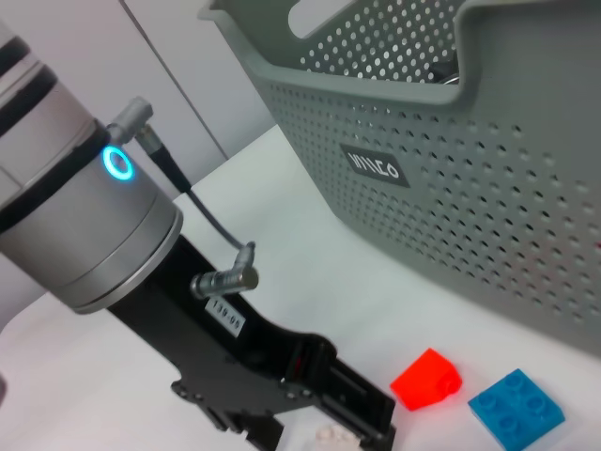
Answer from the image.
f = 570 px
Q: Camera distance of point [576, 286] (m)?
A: 0.239 m
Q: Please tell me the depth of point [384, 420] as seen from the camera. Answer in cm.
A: 27.6 cm
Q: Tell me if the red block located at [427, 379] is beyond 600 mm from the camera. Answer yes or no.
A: No
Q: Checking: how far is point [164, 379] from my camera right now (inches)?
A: 16.7 in
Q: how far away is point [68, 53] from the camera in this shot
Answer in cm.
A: 60.4 cm
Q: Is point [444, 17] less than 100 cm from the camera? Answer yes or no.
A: Yes
